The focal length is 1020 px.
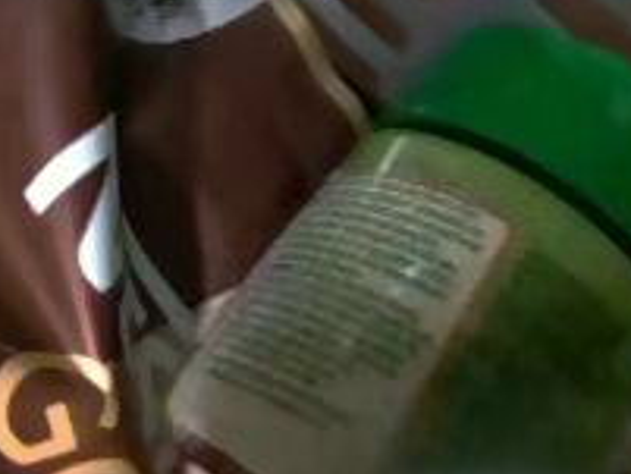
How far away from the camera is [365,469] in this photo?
141 millimetres

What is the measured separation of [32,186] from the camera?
17.0cm

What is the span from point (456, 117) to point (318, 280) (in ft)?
0.10

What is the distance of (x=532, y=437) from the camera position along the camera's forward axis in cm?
14.6

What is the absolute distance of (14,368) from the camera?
0.16 m

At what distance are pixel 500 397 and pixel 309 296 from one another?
0.104 feet

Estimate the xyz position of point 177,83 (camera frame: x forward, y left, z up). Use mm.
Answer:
(189, 25, 27)

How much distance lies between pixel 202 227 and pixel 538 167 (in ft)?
0.22

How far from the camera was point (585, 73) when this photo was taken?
15.0cm

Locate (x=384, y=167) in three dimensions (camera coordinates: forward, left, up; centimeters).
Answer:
(15.7, -1.1, 1.0)

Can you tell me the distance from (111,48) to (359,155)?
0.162 ft

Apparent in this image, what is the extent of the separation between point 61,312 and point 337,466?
0.182 ft

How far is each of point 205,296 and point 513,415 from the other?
68mm

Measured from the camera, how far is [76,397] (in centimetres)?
16.6

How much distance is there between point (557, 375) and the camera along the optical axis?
146mm

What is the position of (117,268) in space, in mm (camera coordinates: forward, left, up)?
(176, 33, -6)

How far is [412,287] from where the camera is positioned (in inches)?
5.71

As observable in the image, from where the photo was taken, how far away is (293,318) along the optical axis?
0.494 feet
